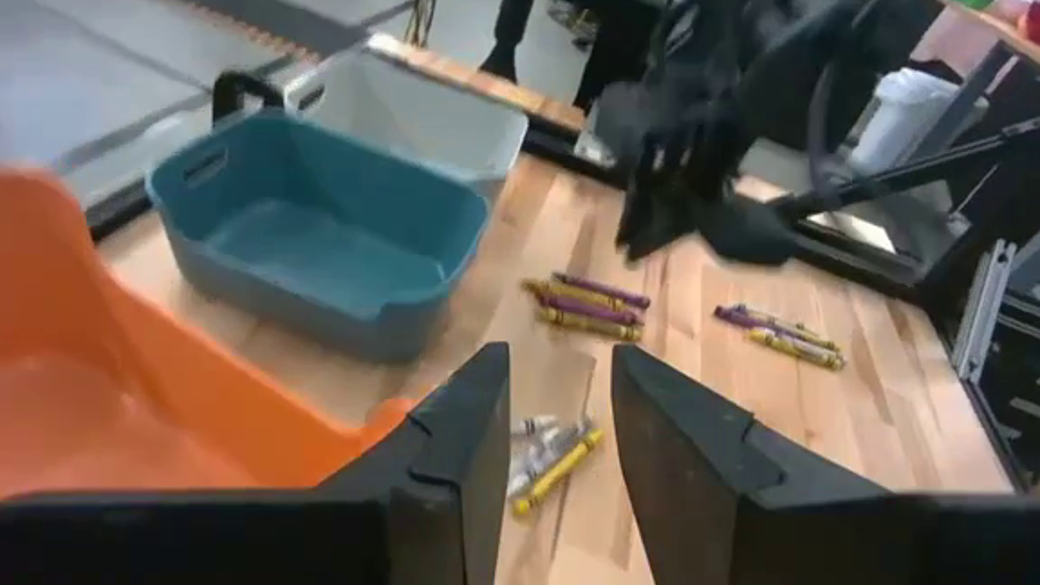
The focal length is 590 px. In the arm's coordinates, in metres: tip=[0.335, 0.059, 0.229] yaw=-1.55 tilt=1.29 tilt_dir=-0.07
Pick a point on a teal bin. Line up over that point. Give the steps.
Teal bin: at (327, 233)
Going straight down, the gripper lands: below the picture
Offset right in the picture ≈ -0.103 m
Offset up in the picture ≈ 0.322 m
Picture right, in the arm's axes = (cos(yaw), sin(yaw)) = (cos(-1.55), sin(-1.55)) = (0.021, -1.000)
Picture up, in the arm's axes = (-sin(yaw), cos(yaw)) = (1.000, 0.021)
Move = offset right × picture right + offset up × picture up = -0.103 × (0.021, -1.000) + 0.322 × (1.000, 0.021) = (0.320, 0.110) m
Goal = tip + move = (0.335, 0.059) + (0.320, 0.110) = (0.655, 0.169) m
Distance to move = √(0.320² + 0.110²) = 0.338 m
Lined up already (within 0.02 m)? 0.338 ≥ 0.02, so no
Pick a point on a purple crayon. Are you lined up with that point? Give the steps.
Purple crayon: at (632, 298)
Going straight down, the gripper lands: below the picture
Offset right in the picture ≈ 0.164 m
Offset up in the picture ≈ 0.324 m
Picture right, in the arm's axes = (cos(yaw), sin(yaw)) = (cos(-1.55), sin(-1.55)) = (0.021, -1.000)
Picture up, in the arm's axes = (-sin(yaw), cos(yaw)) = (1.000, 0.021)
Move = offset right × picture right + offset up × picture up = 0.164 × (0.021, -1.000) + 0.324 × (1.000, 0.021) = (0.327, -0.157) m
Goal = tip + move = (0.335, 0.059) + (0.327, -0.157) = (0.662, -0.098) m
Distance to move = √(0.327² + (-0.157)²) = 0.363 m
Lined up (within 0.02 m)? 0.363 ≥ 0.02, so no
